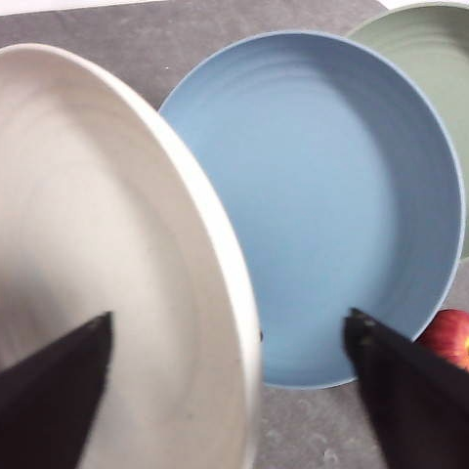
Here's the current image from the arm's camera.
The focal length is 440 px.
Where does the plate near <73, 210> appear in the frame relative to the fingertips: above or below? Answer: above
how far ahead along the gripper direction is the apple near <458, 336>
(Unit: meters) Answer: 0.144 meters
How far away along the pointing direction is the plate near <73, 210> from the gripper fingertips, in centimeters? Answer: 7.1 centimeters
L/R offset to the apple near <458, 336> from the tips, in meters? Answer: right: 0.155 meters
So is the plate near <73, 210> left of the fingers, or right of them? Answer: left
